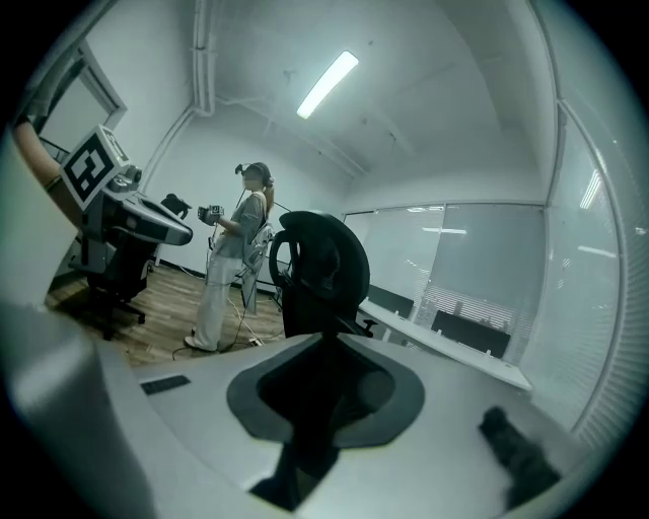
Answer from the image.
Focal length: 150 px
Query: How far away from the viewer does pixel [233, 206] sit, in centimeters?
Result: roughly 249.2 centimeters
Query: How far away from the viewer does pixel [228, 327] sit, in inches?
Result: roughly 59.6 inches
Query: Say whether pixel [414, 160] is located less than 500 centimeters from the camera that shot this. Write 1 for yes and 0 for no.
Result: 1
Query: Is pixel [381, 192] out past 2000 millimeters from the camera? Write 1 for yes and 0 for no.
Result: 1
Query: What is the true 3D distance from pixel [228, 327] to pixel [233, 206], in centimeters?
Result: roughly 211.6 centimeters
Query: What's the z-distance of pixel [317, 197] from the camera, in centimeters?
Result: roughly 336.3 centimeters
